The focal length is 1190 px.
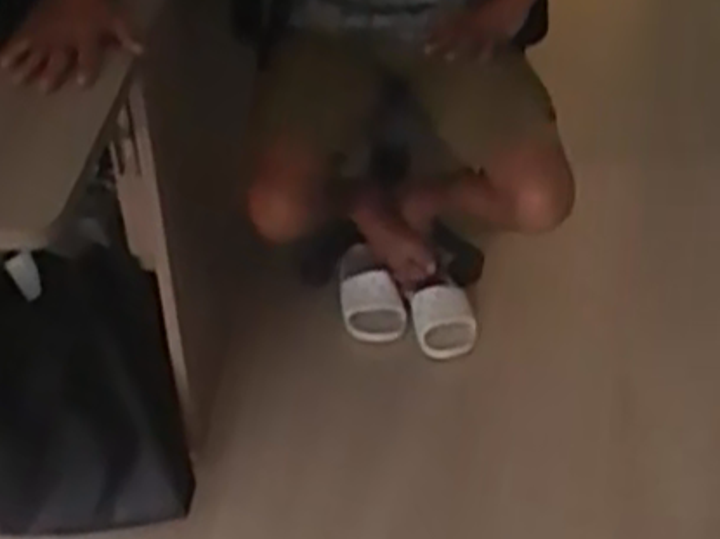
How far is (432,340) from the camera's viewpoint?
2.09m

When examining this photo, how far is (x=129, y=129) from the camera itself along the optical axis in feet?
5.92

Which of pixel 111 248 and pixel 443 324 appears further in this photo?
pixel 443 324

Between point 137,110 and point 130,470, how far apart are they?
56.1cm

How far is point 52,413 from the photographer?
6.052 feet

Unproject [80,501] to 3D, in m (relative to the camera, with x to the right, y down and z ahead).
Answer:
(-0.423, 0.354, 1.864)

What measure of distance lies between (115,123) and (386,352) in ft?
2.25

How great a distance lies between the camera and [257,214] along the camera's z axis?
1.95m

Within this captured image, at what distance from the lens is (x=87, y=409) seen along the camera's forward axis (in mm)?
1860

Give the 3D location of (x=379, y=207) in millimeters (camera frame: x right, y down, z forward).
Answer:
(36, -115, 2205)

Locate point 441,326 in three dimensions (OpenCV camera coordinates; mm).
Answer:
(142, 99, 2069)

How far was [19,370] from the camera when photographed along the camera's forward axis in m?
1.82

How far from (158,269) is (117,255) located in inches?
3.31

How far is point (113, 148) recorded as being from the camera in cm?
177.5

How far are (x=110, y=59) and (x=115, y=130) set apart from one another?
0.15 metres

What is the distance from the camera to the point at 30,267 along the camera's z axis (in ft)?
5.81

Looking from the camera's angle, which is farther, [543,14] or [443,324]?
[443,324]

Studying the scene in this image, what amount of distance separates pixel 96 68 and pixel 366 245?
0.90 m

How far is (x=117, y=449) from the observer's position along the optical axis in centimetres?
188.3

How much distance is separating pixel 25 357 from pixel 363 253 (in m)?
0.82
